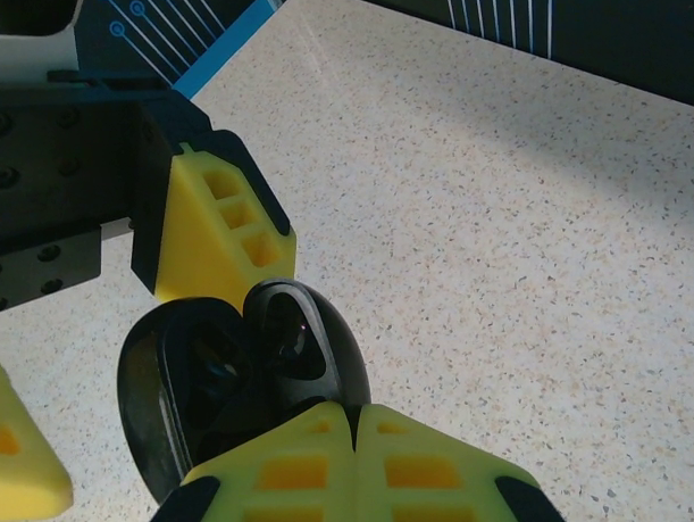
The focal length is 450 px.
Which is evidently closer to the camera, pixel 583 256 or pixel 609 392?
pixel 609 392

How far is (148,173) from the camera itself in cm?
13.0

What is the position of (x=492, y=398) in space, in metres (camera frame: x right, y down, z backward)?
(0.096, 0.091, -0.292)

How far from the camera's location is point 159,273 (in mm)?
141

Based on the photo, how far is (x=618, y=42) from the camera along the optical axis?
329 millimetres

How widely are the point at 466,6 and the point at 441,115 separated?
0.109m

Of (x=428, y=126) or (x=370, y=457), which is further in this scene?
(x=428, y=126)

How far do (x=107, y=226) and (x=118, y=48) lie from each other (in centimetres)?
55.5

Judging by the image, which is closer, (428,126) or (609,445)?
(609,445)

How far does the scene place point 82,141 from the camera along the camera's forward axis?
12.0 cm

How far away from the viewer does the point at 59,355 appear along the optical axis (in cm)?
48.0

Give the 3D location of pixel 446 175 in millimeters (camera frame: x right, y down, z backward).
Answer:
(85, -73, -380)

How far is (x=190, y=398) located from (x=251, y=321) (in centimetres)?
2.0

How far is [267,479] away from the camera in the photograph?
6.8 centimetres

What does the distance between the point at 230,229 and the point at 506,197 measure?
279 millimetres

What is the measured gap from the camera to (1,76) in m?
0.112

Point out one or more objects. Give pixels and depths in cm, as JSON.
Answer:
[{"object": "black charging case", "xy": [234, 384], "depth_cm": 9.1}]

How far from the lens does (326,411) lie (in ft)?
0.284
